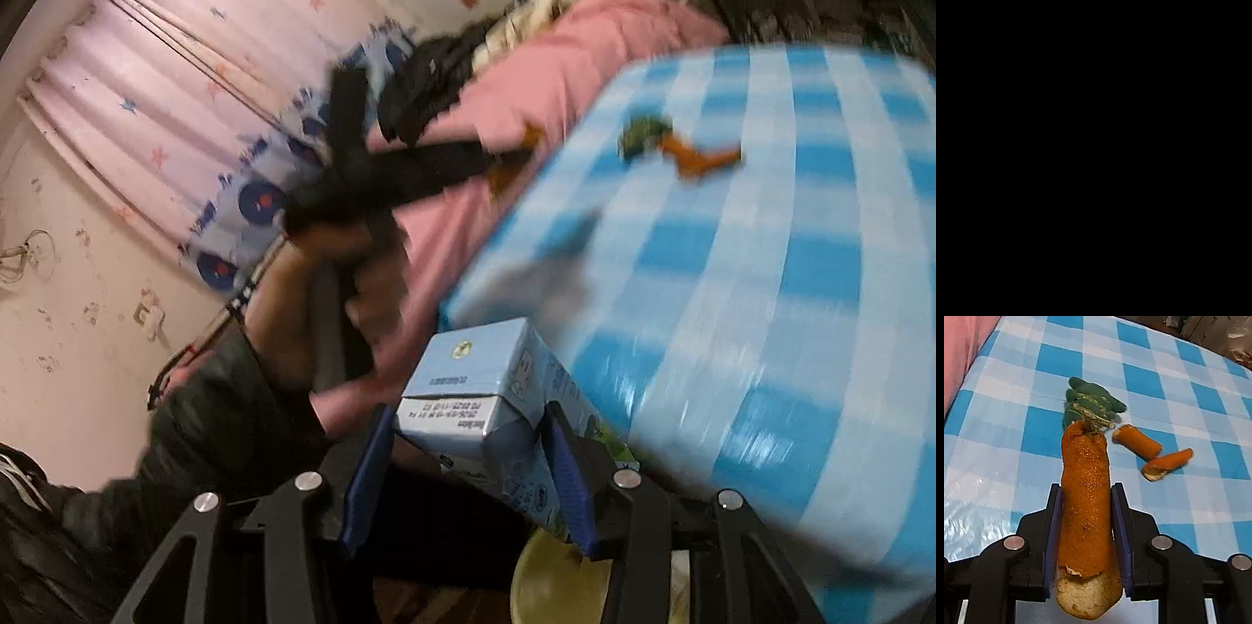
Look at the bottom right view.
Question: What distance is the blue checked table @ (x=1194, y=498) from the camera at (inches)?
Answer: 10.4

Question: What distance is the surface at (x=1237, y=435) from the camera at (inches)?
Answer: 13.4

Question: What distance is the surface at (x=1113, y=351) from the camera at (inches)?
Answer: 13.6

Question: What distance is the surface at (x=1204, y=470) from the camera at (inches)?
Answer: 11.3

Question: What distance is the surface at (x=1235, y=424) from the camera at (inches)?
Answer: 13.9

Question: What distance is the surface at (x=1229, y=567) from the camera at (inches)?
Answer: 2.7

